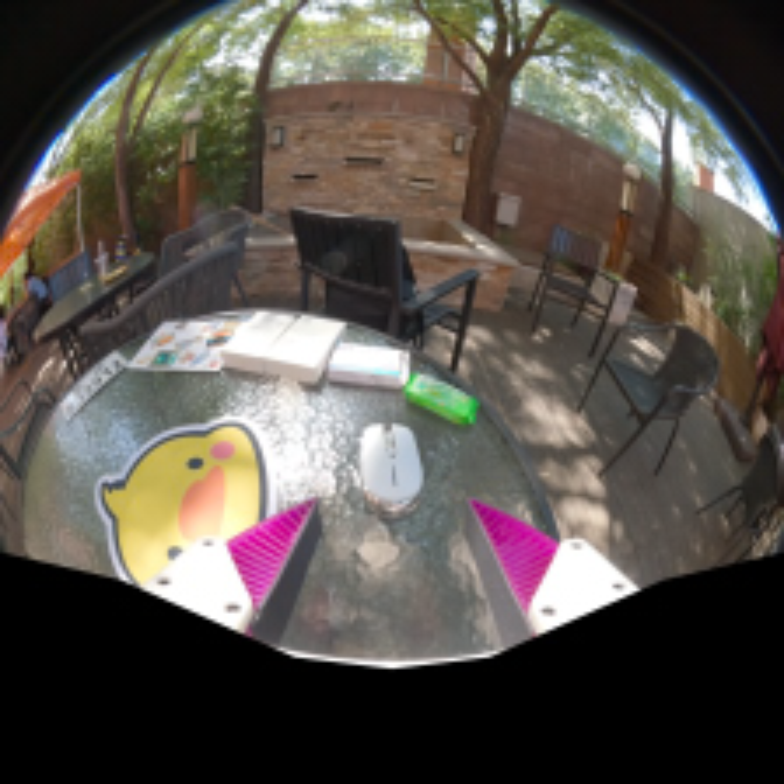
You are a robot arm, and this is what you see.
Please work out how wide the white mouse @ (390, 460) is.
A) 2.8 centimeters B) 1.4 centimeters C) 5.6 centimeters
C)
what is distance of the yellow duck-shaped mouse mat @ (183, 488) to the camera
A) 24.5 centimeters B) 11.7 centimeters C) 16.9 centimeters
A)
